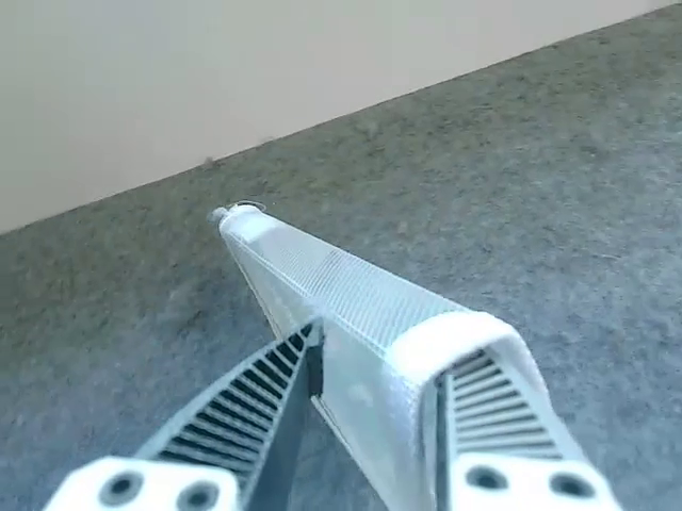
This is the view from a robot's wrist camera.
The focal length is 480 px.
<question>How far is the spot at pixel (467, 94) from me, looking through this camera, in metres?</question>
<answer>0.474 m.</answer>
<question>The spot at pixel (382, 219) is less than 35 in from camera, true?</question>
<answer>Yes.</answer>
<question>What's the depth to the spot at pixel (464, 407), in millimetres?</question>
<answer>93 mm.</answer>
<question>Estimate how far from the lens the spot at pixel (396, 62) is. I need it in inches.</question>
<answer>18.4 in.</answer>
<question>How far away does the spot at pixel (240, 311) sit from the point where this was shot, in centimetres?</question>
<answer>36.4 cm.</answer>
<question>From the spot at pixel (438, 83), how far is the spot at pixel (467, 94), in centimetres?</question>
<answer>3.6 cm.</answer>
